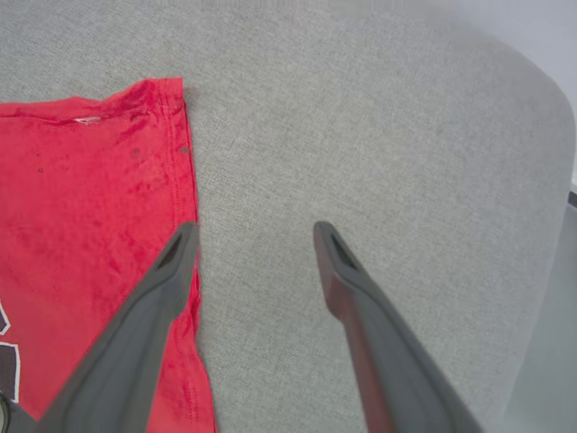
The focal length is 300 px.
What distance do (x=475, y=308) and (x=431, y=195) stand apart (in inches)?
4.20

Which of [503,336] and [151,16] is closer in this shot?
[151,16]

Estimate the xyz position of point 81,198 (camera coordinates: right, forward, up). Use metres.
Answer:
(-0.160, 0.208, 0.014)

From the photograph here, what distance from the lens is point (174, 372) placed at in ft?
0.708

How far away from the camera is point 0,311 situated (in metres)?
0.192

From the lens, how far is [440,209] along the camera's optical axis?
0.276 m

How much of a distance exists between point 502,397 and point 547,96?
31.5 cm

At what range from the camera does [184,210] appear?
22.2 centimetres

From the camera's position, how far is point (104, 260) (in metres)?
0.208

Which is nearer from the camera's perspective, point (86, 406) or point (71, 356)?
point (86, 406)

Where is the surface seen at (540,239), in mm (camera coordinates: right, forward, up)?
(240, 303, -22)

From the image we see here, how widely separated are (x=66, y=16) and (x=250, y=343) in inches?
12.55

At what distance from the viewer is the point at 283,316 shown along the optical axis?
236 millimetres

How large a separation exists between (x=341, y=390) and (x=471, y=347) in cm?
12.3

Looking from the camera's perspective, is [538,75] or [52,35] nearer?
[52,35]

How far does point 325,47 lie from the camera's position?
27.4 cm

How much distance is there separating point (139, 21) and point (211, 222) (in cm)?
18.8

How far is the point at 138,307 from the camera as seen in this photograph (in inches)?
2.65

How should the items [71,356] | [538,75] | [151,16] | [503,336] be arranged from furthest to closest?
[538,75], [503,336], [151,16], [71,356]

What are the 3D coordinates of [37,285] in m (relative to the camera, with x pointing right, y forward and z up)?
(-0.190, 0.198, -0.053)

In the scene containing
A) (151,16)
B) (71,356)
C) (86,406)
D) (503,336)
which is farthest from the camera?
(503,336)

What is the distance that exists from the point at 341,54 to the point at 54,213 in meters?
0.282

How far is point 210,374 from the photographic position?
22.4cm
